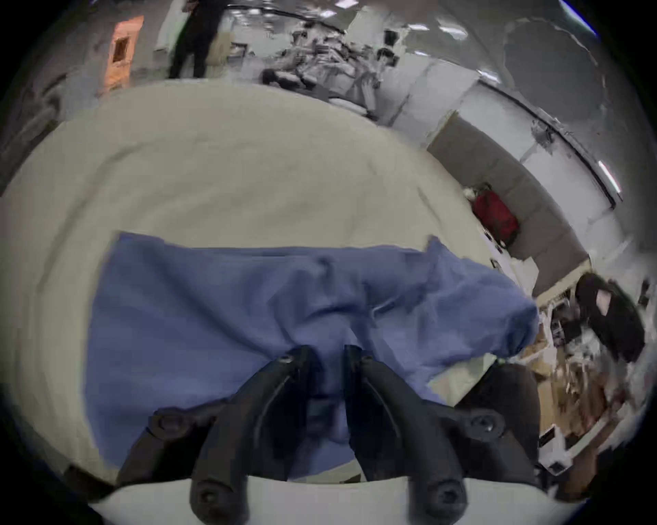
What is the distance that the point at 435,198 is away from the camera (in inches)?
15.84

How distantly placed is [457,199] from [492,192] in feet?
1.09

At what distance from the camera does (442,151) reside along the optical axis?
3.099 ft

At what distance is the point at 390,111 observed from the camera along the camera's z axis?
8.693 ft

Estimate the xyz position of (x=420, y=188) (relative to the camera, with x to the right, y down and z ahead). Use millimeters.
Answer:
(207, -170, 388)

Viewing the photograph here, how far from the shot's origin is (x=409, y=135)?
2399 millimetres

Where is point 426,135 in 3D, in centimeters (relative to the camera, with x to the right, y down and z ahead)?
(136.9, -179.2, 210.7)

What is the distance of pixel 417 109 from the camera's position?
2156mm

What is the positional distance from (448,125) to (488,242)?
934mm

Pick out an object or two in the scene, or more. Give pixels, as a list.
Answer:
- shirt (213, 303)

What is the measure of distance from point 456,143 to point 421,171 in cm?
75.2

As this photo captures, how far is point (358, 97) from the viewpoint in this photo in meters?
1.89

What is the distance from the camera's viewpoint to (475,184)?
72.2 centimetres

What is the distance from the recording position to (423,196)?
365mm

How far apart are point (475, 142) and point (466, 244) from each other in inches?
35.36
